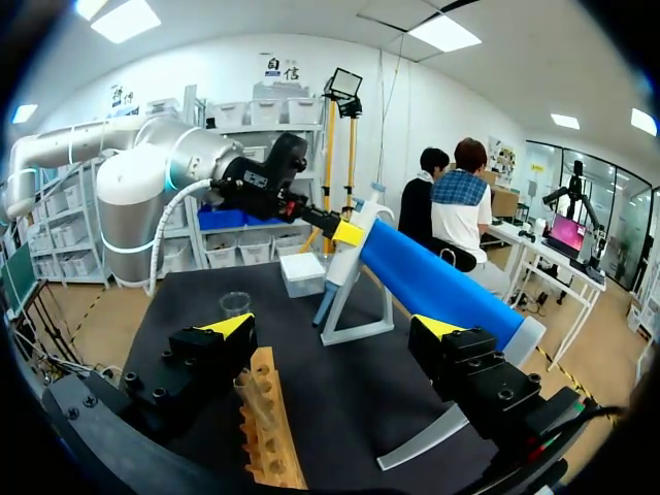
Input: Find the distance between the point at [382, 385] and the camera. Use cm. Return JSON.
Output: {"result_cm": 32}
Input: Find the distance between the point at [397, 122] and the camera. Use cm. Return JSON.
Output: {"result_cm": 238}
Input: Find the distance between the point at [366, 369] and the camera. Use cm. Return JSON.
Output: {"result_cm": 36}
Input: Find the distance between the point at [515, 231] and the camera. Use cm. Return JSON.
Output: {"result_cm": 127}
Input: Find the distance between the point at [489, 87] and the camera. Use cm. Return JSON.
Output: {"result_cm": 211}
